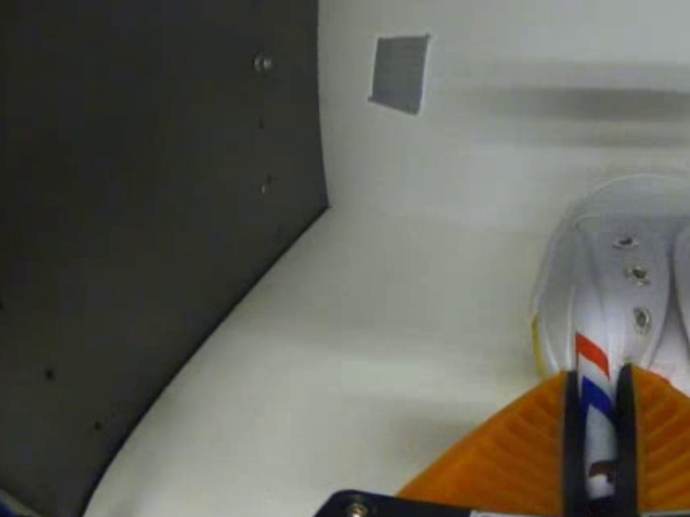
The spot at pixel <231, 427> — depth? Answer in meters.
0.176 m.
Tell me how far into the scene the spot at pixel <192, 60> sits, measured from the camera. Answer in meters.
0.165 m.
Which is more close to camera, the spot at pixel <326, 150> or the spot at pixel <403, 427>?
The spot at pixel <403, 427>.
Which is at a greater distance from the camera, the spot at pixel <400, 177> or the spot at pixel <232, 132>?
The spot at pixel <400, 177>.
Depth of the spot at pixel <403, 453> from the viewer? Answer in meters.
0.162 m.
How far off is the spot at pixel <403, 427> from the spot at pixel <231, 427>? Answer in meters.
0.062 m.
